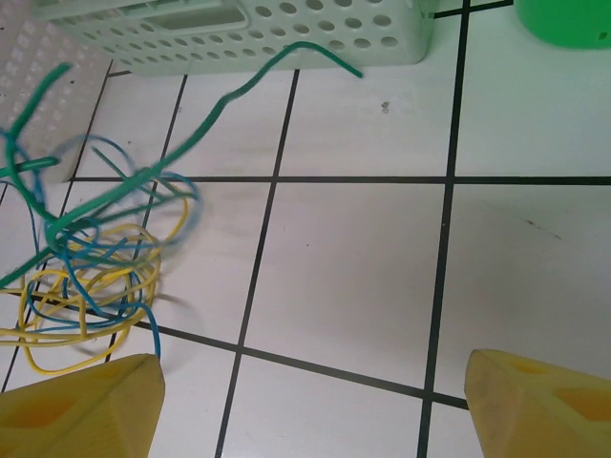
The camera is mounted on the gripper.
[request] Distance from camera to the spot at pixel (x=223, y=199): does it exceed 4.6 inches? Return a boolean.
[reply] True
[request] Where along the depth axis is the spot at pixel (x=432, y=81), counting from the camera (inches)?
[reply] 7.9 inches
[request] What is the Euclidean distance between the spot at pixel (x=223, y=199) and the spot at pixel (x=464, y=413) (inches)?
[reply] 6.9 inches
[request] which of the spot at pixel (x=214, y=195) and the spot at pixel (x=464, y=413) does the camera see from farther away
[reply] The spot at pixel (x=214, y=195)
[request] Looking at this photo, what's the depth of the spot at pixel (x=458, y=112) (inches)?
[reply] 7.5 inches
